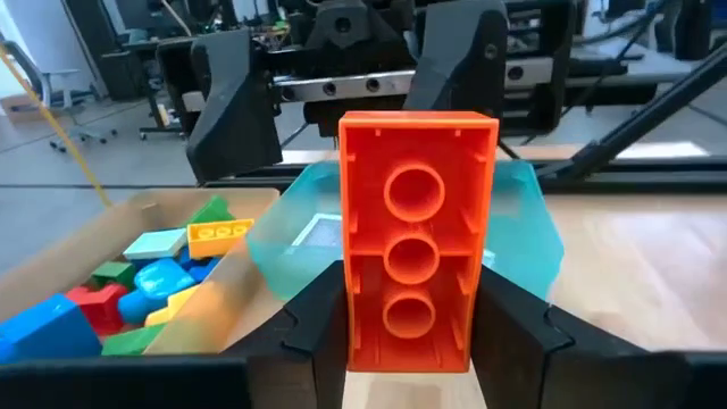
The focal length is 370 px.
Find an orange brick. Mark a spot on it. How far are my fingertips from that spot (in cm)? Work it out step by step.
Where the fingertips would meet: at (400, 272), depth ≈ 11.0 cm
Orange brick: at (419, 238), depth ≈ 8.3 cm
Forward = object depth − fingertip depth = 8.3 − 11.0 = -2.7 cm
Right of the fingertips ≈ 0.2 cm
Down from the fingertips ≈ -1.2 cm
Straight-line distance = √(forward² + right² + down²) = √((-2.7)² + 0.2² + (-1.2)²) = 3.0 cm
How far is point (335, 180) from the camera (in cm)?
45.2
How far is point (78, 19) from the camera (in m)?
4.070
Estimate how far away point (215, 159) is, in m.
0.117
